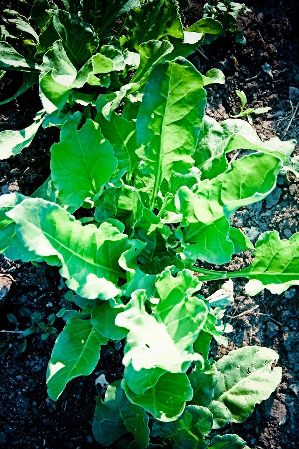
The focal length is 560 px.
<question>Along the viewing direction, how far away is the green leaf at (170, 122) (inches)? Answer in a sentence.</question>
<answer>In this image, the depth of the green leaf at (170, 122) is roughly 22.2 inches.</answer>
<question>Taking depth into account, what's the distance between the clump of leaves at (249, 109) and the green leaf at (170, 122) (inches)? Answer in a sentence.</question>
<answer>The 3D distance between the clump of leaves at (249, 109) and the green leaf at (170, 122) comes to 7.6 inches.</answer>
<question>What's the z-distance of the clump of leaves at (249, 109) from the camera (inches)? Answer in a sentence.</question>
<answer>The z-distance from the camera to the clump of leaves at (249, 109) is 28.3 inches.</answer>
